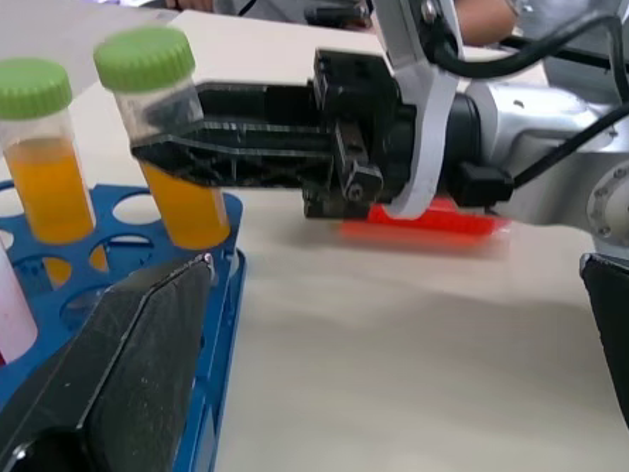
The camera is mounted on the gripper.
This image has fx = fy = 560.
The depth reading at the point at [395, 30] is 0.188 m.
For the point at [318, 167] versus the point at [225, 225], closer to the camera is the point at [318, 167].
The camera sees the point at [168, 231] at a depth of 0.255 m.
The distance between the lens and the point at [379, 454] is 0.224 m.
